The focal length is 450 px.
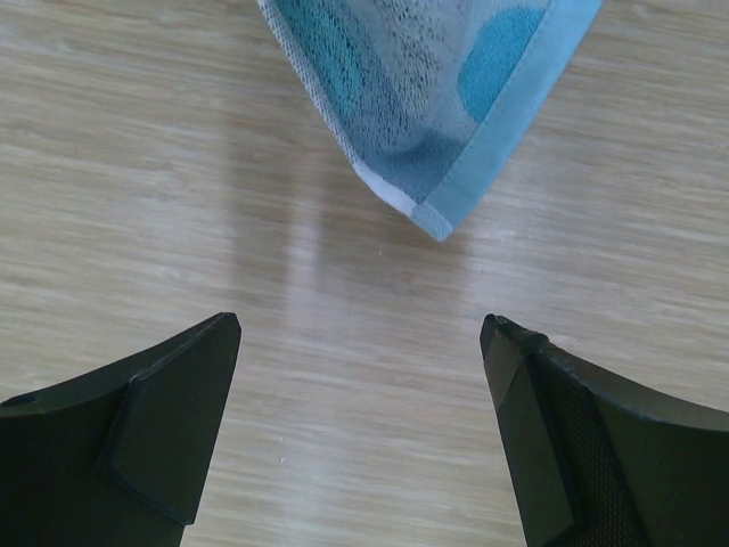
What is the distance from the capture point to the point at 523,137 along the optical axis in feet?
0.556

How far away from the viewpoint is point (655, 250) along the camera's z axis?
182 mm

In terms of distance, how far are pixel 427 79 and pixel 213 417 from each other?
0.133 meters

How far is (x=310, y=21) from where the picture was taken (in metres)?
0.152

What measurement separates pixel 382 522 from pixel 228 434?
95 mm

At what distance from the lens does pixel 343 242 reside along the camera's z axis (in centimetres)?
18.7

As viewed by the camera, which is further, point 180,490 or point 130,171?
point 130,171

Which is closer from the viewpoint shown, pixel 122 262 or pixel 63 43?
pixel 63 43

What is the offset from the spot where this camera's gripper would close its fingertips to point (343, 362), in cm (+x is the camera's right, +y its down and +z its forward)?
(-0.8, 2.3, 5.7)

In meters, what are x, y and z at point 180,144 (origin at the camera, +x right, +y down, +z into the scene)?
(-0.074, -0.051, 0.176)

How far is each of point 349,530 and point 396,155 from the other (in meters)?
0.200

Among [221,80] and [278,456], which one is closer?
[221,80]

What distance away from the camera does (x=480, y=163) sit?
0.165 metres

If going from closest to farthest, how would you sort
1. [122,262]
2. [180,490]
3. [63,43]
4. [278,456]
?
[180,490] → [63,43] → [122,262] → [278,456]

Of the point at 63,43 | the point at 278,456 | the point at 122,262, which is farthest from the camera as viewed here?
the point at 278,456

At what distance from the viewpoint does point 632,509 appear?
68 millimetres

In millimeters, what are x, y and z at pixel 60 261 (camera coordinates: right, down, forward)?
(-134, -5, 194)

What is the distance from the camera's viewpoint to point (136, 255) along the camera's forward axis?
19.2 cm

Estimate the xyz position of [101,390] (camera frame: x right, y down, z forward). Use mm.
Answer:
(-49, 22, 81)

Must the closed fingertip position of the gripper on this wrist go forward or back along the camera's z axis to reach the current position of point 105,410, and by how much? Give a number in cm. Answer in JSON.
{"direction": "back", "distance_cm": 7.5}

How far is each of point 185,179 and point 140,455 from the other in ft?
0.404

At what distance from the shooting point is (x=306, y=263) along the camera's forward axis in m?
0.190

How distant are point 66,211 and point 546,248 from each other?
7.94 inches

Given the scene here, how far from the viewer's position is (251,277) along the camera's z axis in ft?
0.635

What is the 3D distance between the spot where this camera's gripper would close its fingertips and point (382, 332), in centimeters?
5.2

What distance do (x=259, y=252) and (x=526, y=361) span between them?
12.1 cm

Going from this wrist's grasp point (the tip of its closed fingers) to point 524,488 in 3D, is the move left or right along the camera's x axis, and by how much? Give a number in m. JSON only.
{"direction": "right", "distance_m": 0.043}
